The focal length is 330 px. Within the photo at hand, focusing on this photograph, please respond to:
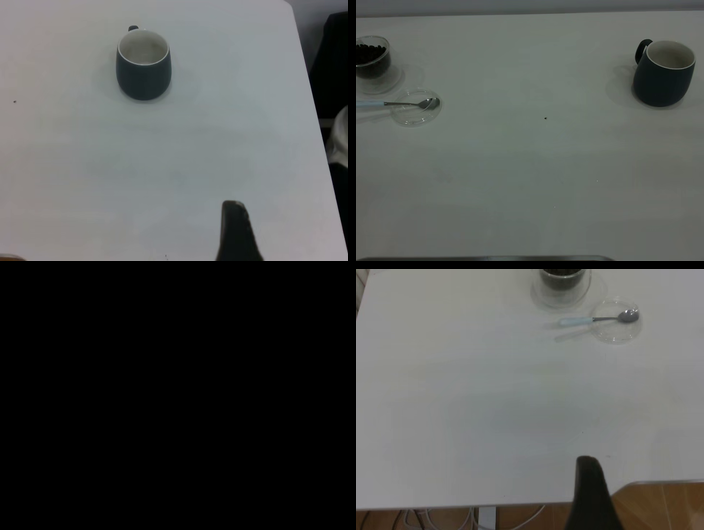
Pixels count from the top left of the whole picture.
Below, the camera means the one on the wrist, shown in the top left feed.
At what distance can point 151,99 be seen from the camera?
0.583 metres

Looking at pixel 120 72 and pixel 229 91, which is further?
pixel 229 91

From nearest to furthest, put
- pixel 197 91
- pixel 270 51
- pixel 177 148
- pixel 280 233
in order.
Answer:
pixel 280 233
pixel 177 148
pixel 197 91
pixel 270 51

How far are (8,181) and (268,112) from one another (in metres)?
0.433

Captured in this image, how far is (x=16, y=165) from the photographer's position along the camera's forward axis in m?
0.503

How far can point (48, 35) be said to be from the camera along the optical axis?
65.0cm

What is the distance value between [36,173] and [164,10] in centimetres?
42.7

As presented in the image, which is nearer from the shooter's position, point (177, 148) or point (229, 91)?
point (177, 148)

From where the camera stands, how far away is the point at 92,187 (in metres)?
0.492

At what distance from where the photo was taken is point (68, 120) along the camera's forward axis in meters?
0.551

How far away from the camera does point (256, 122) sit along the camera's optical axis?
1.877 ft

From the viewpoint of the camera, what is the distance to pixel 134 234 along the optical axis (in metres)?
0.461

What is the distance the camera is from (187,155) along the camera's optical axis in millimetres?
530

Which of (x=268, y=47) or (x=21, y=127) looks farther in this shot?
(x=268, y=47)

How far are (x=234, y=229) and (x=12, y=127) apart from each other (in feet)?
1.690

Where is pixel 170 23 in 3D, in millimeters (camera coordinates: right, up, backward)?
(-1, 229, -689)

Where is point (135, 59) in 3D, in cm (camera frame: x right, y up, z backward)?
(-6.4, 13.2, -58.9)

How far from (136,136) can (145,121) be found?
33 mm

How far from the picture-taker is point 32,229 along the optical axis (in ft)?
1.497

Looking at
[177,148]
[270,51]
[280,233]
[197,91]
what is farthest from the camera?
[270,51]

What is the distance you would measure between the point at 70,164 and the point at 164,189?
0.495ft

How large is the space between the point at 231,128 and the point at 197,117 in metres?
0.060

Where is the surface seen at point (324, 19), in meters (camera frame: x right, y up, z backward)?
(0.396, 0.294, -0.862)
